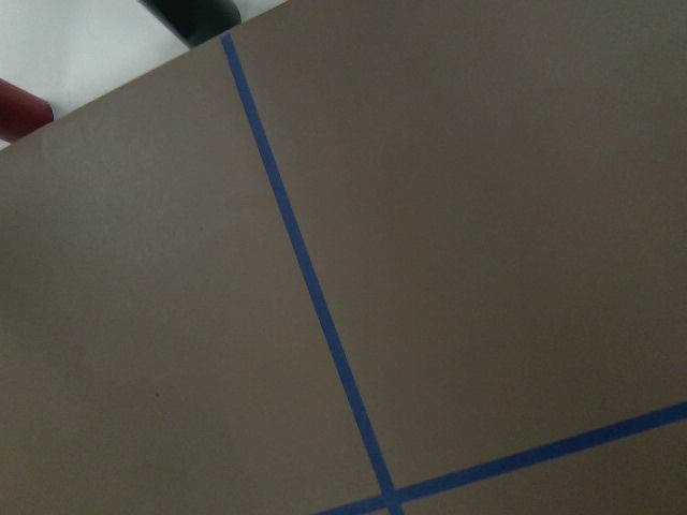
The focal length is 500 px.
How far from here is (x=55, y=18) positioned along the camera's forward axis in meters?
0.603

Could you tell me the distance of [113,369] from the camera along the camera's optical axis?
410 millimetres

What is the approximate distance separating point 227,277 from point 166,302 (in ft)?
0.183

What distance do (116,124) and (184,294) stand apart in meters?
0.165

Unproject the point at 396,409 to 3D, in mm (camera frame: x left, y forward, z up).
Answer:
(-37, 354, -106)

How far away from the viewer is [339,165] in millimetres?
383

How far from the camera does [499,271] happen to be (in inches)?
13.67

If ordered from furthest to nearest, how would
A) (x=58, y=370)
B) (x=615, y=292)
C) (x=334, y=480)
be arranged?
(x=58, y=370)
(x=334, y=480)
(x=615, y=292)

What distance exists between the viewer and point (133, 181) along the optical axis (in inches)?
16.69

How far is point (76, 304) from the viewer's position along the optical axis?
42.5 centimetres

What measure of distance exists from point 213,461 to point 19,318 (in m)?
0.218

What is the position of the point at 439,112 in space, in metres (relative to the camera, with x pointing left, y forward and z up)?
(-0.071, 0.369, 0.110)

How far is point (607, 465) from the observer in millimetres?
320

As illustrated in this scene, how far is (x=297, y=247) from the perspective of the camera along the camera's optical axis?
38.4 centimetres

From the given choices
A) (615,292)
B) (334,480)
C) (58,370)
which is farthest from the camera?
(58,370)

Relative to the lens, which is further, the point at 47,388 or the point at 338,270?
the point at 47,388

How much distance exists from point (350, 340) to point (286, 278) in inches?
2.71

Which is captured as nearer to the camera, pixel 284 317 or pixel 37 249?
pixel 284 317

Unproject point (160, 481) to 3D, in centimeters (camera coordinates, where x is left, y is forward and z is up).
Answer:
(14.4, 39.1, -17.3)

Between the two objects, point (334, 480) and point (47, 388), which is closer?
point (334, 480)

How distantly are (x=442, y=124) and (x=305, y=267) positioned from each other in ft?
0.483

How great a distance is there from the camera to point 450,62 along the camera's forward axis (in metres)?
0.372

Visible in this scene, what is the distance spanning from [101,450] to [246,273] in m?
0.189
